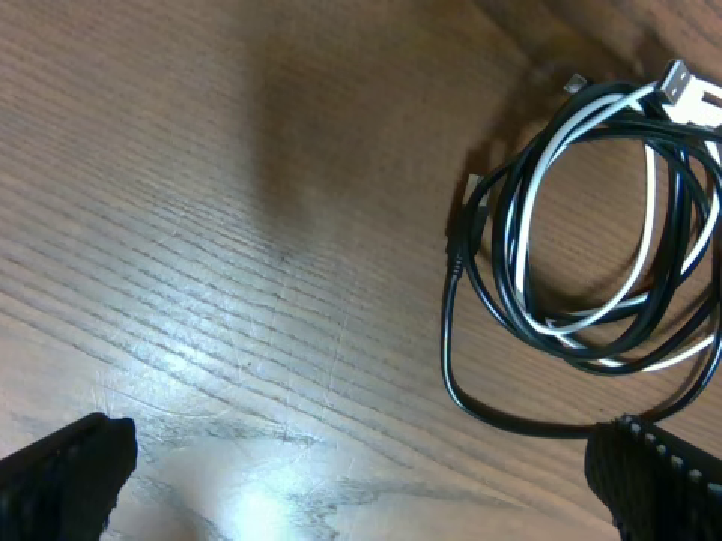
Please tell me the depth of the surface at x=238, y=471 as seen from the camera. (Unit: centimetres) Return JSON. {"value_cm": 22.0}
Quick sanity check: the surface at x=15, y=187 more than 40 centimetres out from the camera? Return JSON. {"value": false}
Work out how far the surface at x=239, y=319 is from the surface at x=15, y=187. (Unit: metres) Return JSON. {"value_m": 0.099}
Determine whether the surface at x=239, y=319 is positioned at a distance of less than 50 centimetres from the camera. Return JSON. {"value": true}
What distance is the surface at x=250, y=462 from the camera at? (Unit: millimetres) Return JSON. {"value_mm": 220}
